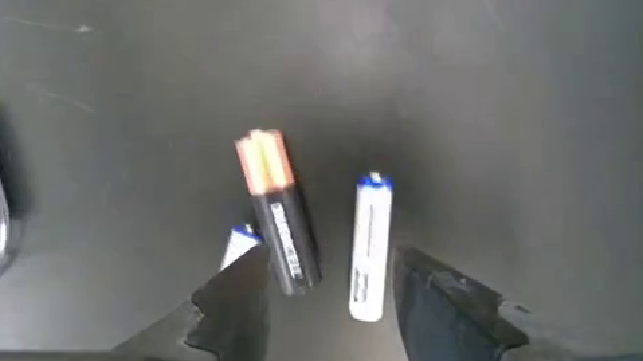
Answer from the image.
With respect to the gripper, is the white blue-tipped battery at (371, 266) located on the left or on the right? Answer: right
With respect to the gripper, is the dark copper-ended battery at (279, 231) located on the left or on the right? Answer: left
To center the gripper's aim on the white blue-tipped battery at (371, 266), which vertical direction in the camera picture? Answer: down
